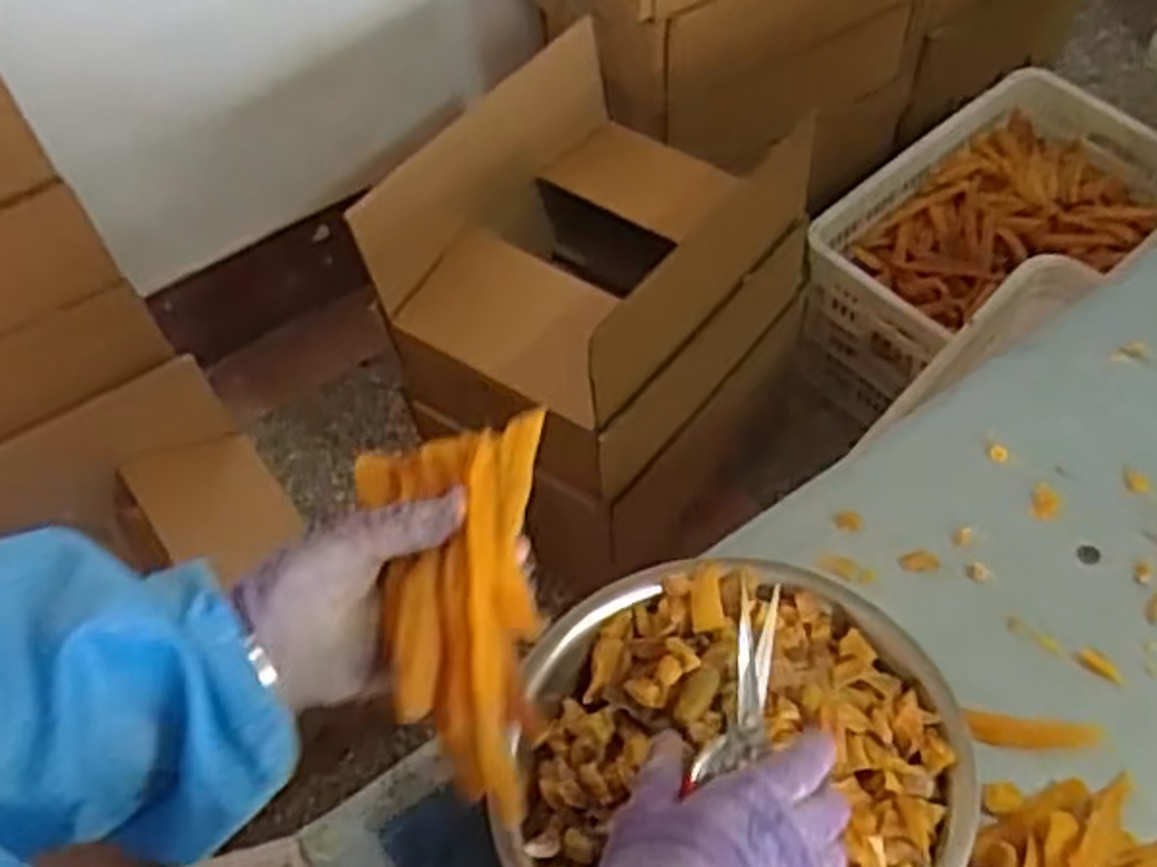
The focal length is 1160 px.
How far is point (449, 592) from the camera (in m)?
0.537
